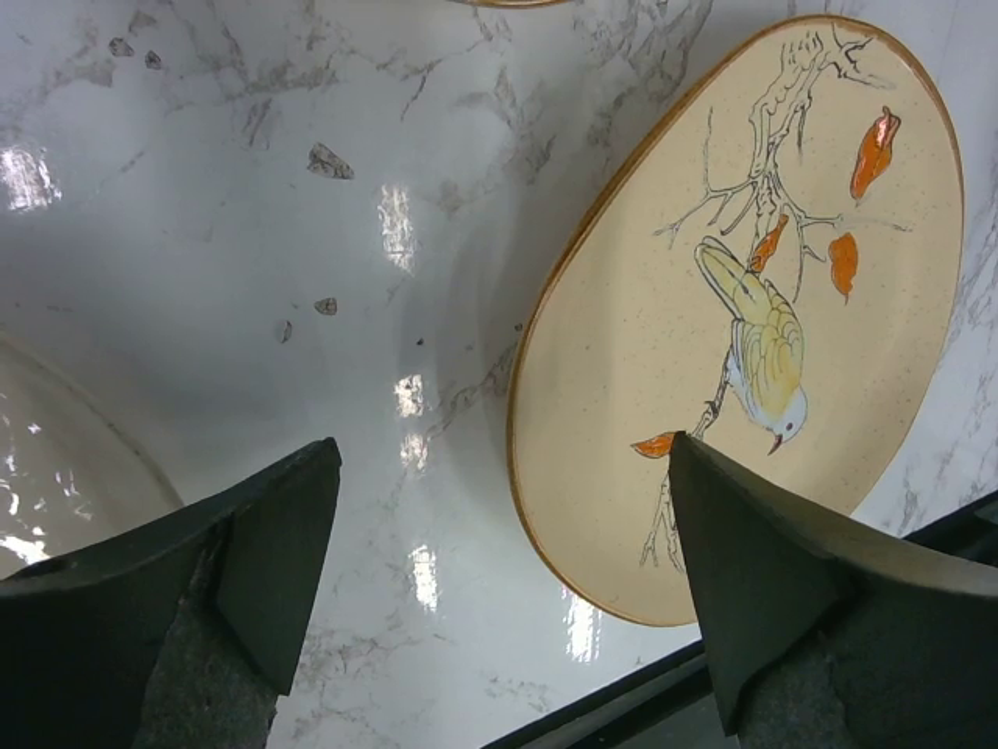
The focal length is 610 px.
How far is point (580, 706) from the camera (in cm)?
26.2
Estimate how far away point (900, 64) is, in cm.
18.4
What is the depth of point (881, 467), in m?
0.256
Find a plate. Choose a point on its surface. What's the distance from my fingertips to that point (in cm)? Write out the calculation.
Where the fingertips would meet: pixel (500, 453), depth ≈ 14.9 cm
Plate: pixel (750, 292), depth ≈ 21.1 cm
Ahead = object depth - fingertip depth = 21.1 - 14.9 = 6.2 cm
Right of the fingertips ≈ 8.6 cm
Down from the fingertips ≈ -4.8 cm
Distance = √(ahead² + right² + down²) = √(6.2² + 8.6² + (-4.8)²) = 11.6 cm
